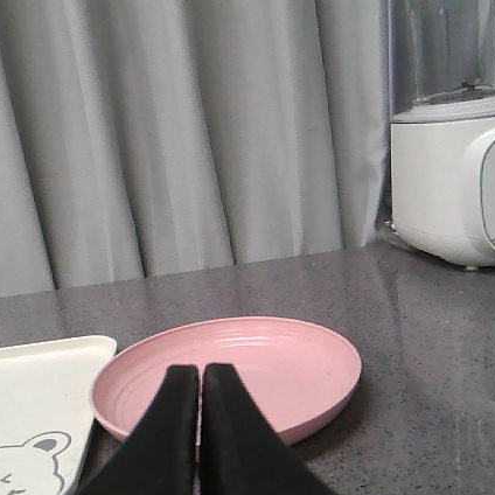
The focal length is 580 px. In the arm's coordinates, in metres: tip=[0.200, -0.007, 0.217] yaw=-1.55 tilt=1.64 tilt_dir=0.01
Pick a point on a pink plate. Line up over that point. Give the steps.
Pink plate: at (290, 371)
Going straight down, the gripper lands: below the image
Gap right in the image: about 0.050 m
Gap up in the image: about 0.297 m
Image right, in the arm's axes = (cos(yaw), sin(yaw)) = (cos(-1.55), sin(-1.55)) = (0.021, -1.000)
Image up, in the arm's axes = (-sin(yaw), cos(yaw)) = (1.000, 0.021)
Move = gap right * image right + gap up * image up = 0.050 * (0.021, -1.000) + 0.297 * (1.000, 0.021) = (0.298, -0.044) m
Goal = tip + move = (0.200, -0.007) + (0.298, -0.044) = (0.498, -0.051) m
Length of the move = sqrt(0.298^2 + (-0.044)^2) = 0.301 m
Lined up already (within 0.02 m)? 0.301 >= 0.02, so no
